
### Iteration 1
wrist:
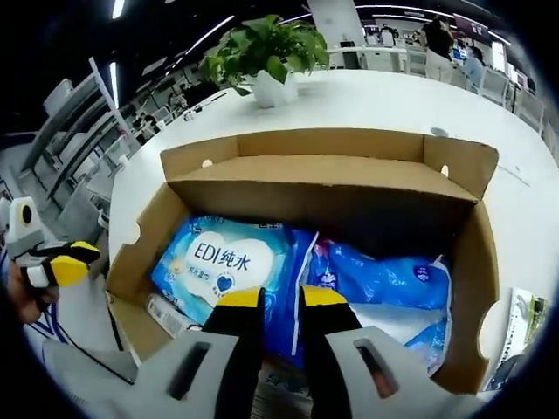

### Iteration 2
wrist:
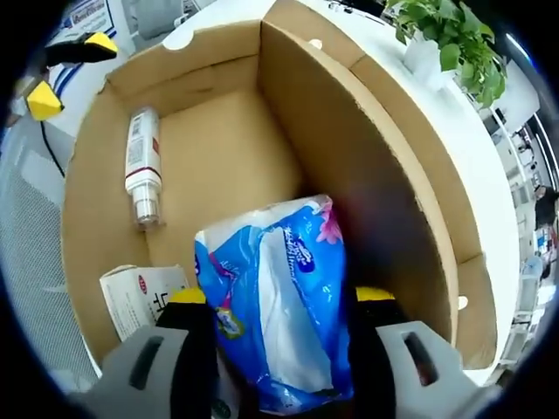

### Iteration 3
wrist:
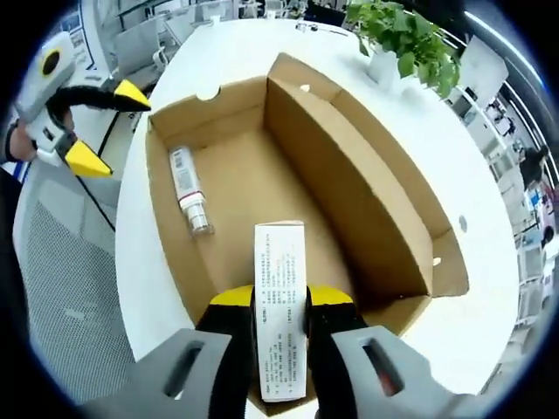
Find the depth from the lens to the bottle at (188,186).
About 19 centimetres from the camera.
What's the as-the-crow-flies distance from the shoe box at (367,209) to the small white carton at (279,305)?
roughly 11 centimetres
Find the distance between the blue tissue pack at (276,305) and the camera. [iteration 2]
About 7 centimetres.
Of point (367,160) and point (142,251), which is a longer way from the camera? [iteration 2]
Point (142,251) sits farther back.
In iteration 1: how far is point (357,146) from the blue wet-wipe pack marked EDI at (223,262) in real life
It comes to 21 centimetres.
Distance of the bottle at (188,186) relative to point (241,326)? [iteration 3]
Just about 16 centimetres.
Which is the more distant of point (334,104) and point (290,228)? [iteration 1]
Point (334,104) is further away.
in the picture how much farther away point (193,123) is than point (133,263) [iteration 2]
It's 6 centimetres deeper.
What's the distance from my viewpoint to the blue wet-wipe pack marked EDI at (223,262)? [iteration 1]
It's 16 centimetres away.
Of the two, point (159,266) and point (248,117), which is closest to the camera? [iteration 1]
Point (159,266), by the look of it.
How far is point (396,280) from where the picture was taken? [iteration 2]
The depth is 8 centimetres.
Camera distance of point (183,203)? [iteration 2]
Its depth is about 13 centimetres.
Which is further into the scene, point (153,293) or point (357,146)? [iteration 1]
Point (357,146) is farther.
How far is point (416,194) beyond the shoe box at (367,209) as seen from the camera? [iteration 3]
Estimated 7 centimetres.
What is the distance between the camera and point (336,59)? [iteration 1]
Somewhere near 295 centimetres.
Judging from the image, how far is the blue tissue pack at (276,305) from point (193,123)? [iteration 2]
18 centimetres or so.
